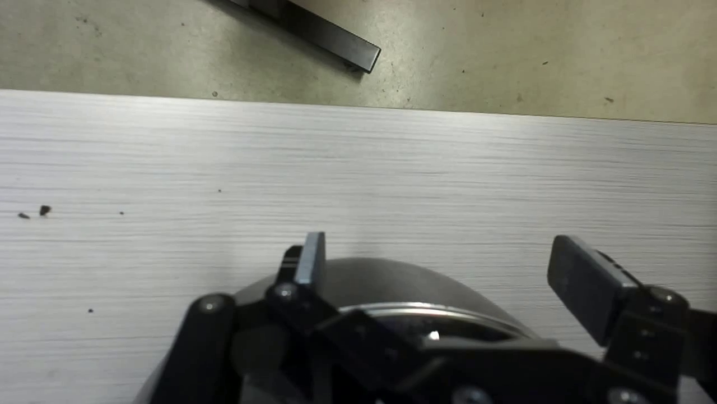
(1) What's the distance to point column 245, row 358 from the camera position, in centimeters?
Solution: 11.2cm.
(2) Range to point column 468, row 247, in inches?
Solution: 10.6in.
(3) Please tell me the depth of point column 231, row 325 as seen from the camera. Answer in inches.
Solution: 4.0in.
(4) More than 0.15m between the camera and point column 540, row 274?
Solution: Yes.
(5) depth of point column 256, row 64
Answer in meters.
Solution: 1.129m.
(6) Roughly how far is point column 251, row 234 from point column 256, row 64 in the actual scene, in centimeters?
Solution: 99.1cm.
